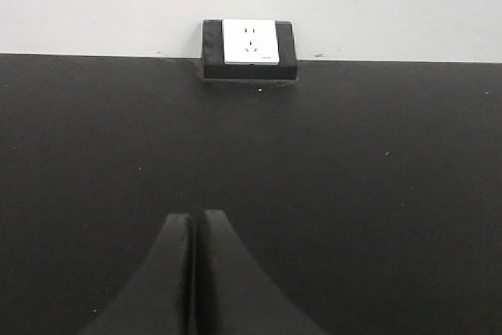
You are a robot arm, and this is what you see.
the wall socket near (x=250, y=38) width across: 85 millimeters
